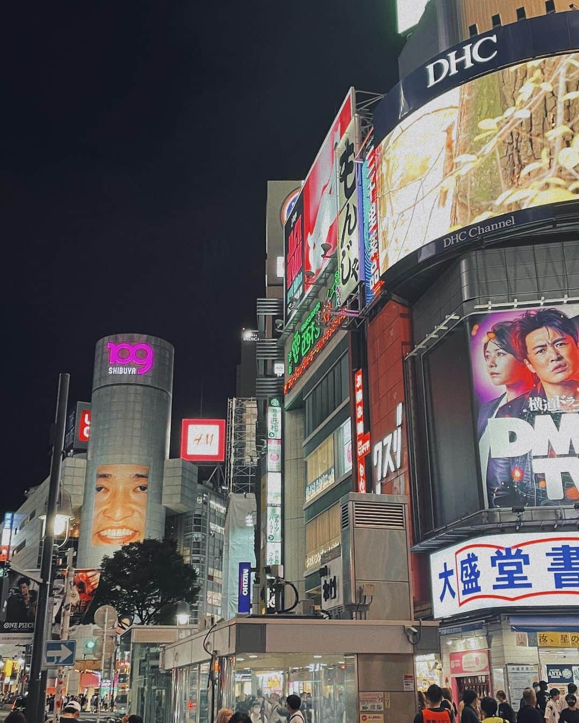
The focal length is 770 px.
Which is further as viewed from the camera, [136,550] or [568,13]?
[136,550]

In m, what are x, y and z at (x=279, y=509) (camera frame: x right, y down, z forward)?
(-0.60, 8.50, 44.41)

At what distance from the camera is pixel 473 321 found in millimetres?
23891

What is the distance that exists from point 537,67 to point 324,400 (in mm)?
20316

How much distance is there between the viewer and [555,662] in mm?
20312

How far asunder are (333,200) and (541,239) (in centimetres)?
1658

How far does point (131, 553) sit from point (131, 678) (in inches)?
1114

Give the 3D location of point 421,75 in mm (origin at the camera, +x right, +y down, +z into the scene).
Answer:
(4645, -10094, 27344)

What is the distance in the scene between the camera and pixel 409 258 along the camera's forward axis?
26.2m

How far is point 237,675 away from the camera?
14.9 m

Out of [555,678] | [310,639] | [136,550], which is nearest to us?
[310,639]

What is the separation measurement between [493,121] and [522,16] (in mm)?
11654

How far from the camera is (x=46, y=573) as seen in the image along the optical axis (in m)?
15.9

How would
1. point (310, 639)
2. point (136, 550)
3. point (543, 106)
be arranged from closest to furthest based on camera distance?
point (310, 639) → point (543, 106) → point (136, 550)

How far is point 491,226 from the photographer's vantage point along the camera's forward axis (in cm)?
2352

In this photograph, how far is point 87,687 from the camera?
234ft

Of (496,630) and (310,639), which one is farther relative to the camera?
(496,630)

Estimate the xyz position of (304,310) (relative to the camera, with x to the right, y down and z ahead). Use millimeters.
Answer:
(849, -2843, 43031)

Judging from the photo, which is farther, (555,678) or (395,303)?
(395,303)

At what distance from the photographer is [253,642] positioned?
555 inches

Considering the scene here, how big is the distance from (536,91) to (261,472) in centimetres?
3280

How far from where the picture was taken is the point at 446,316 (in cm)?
2516

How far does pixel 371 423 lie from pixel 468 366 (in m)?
7.25
